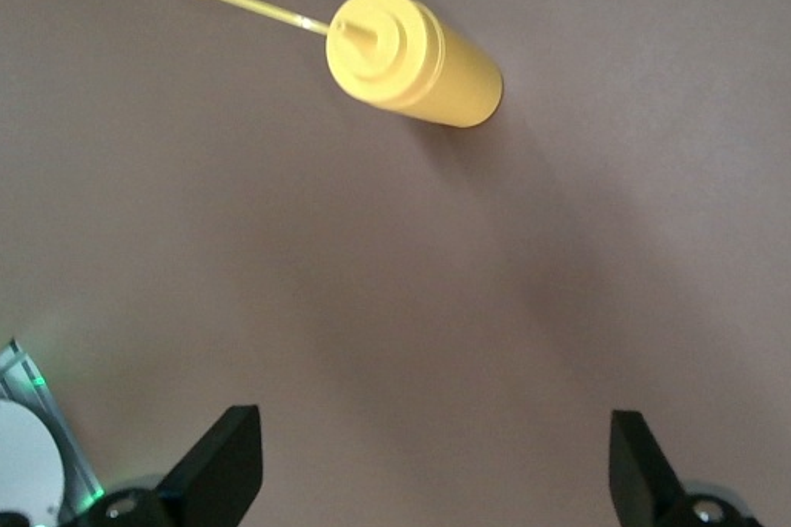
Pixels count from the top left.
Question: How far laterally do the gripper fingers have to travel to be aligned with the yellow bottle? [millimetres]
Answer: 32 millimeters left

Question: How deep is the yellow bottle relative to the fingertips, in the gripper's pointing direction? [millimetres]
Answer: 166 millimeters

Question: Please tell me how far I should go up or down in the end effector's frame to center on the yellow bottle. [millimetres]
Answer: 120 millimeters up

